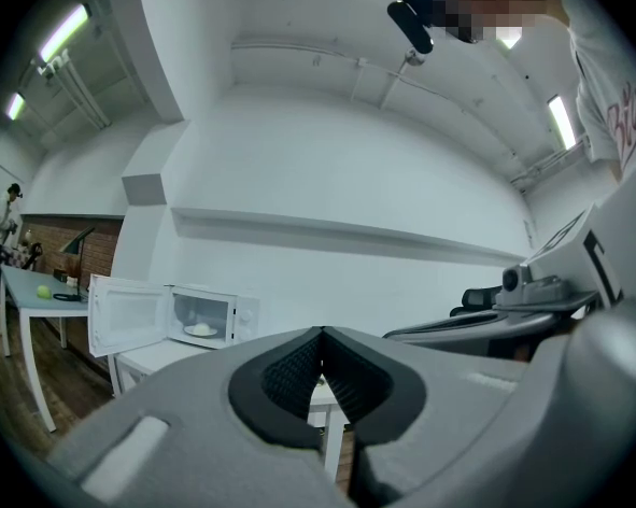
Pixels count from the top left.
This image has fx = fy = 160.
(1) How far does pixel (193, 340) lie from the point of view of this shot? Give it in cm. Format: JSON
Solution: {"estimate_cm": 56.9}
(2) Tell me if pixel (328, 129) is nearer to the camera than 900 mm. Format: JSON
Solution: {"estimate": false}
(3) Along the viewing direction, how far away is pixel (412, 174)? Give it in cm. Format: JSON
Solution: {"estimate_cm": 124.5}
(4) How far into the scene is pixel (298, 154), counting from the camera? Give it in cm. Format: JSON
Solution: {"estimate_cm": 108.0}
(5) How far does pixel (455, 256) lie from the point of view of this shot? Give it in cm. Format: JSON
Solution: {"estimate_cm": 131.2}
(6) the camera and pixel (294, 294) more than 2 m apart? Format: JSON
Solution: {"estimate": false}
